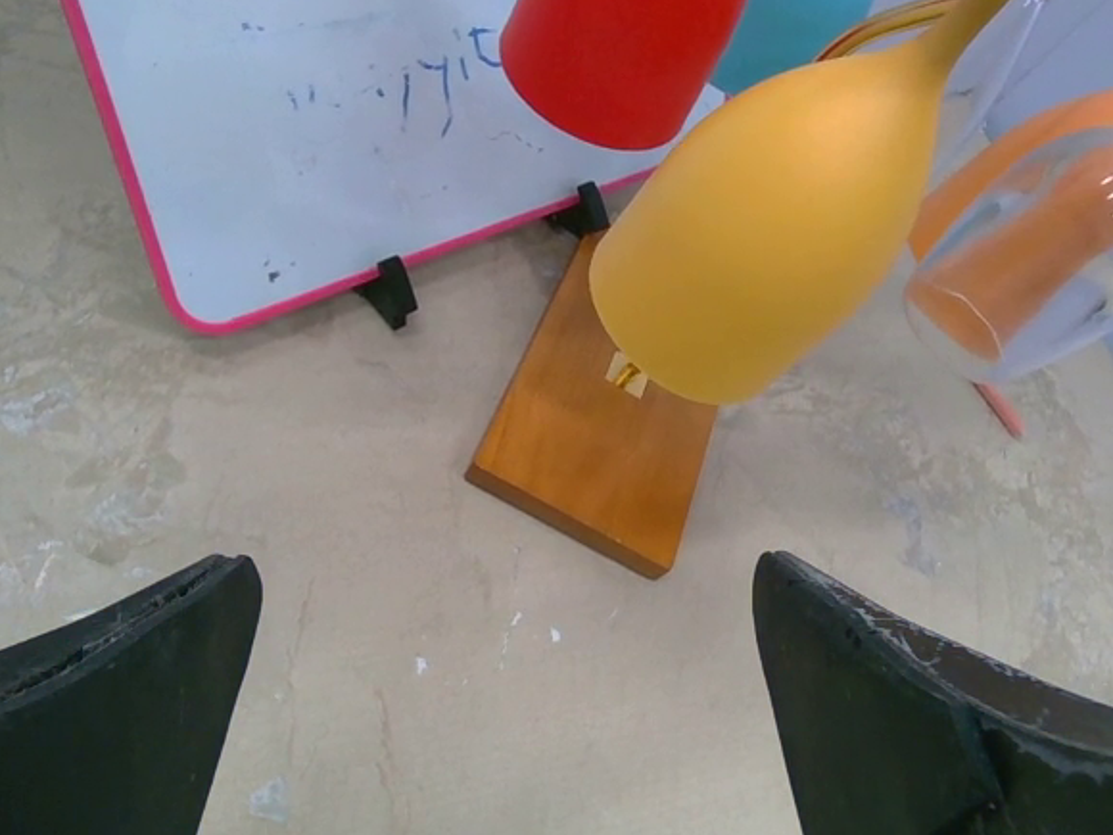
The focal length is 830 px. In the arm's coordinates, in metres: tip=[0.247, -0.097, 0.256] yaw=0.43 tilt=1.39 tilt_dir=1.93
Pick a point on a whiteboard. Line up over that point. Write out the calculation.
Whiteboard: pixel (332, 144)
Going straight down, the gripper lands at: (307, 776)
Gap right in the picture ~ -0.041 m (as if seen from straight overhead; perspective puts the point's pixel right of the landing spot)
Gap up in the picture ~ 0.273 m
Picture right, in the arm's axes = (cos(yaw), sin(yaw)) = (cos(0.43), sin(0.43)) = (0.909, 0.417)
Picture up, in the arm's axes = (-sin(yaw), cos(yaw)) = (-0.417, 0.909)
Move = gap right * picture right + gap up * picture up = -0.041 * (0.909, 0.417) + 0.273 * (-0.417, 0.909) = (-0.151, 0.231) m
Target = tip + move = (0.247, -0.097) + (-0.151, 0.231) = (0.096, 0.134) m
Length of the move = sqrt((-0.151)**2 + 0.231**2) = 0.276 m
Lined up before the move (within 0.02 m)? 0.276 >= 0.02, so no
